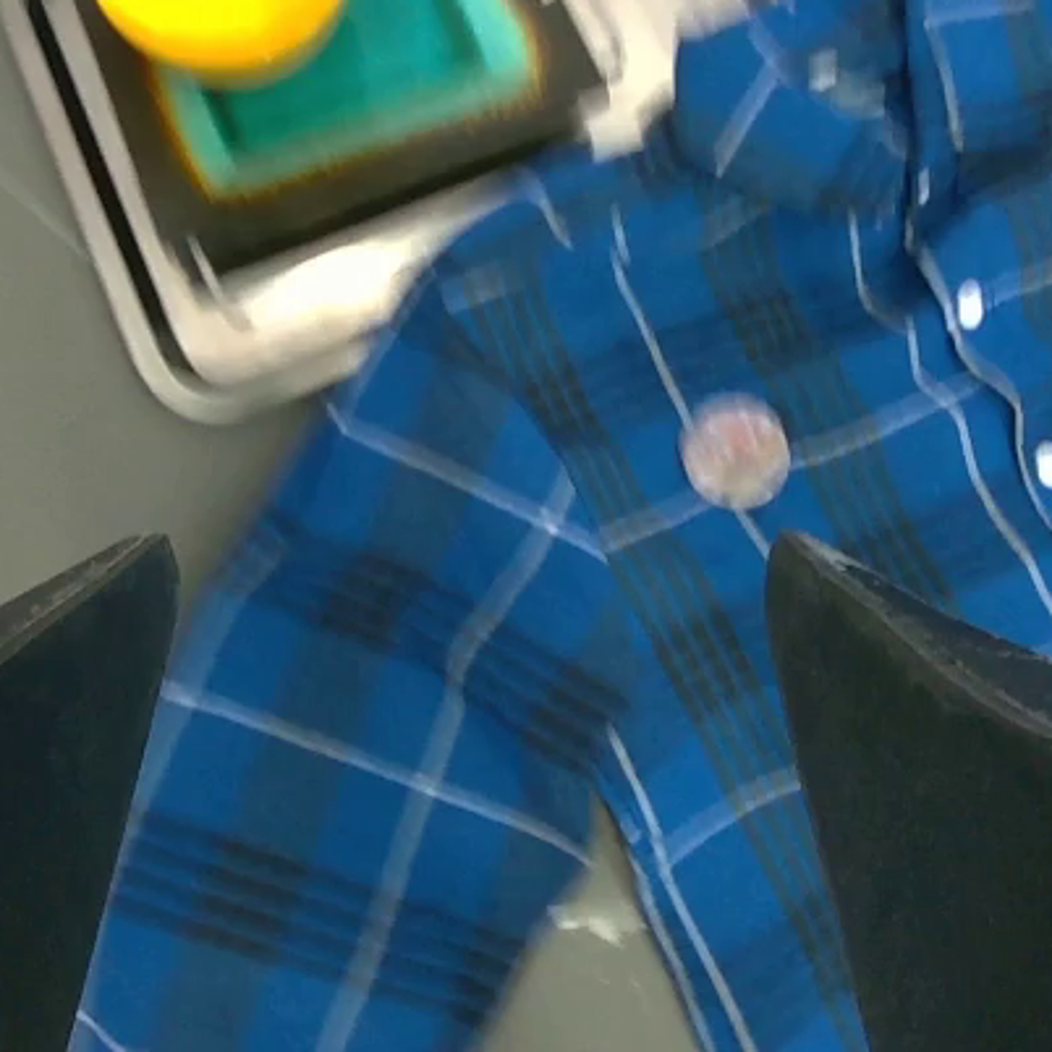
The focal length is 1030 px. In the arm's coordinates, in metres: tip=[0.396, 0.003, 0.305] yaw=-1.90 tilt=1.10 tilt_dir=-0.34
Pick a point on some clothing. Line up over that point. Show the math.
Clothing: pixel (946, 213)
Where the gripper would land: (458, 628)
Offset right in the image ≈ 0.217 m
Offset up in the image ≈ 0.180 m
Image right, in the arm's axes = (cos(yaw), sin(yaw)) = (cos(-1.90), sin(-1.90)) = (-0.323, -0.946)
Image up, in the arm's axes = (-sin(yaw), cos(yaw)) = (0.946, -0.323)
Move = offset right × image right + offset up × image up = 0.217 × (-0.323, -0.946) + 0.180 × (0.946, -0.323) = (0.100, -0.263) m
New position = tip + move = (0.396, 0.003) + (0.100, -0.263) = (0.496, -0.260) m
Distance to move = √(0.100² + (-0.263)²) = 0.281 m
Lined up before moving (within 0.02 m)? 0.281 ≥ 0.02, so no
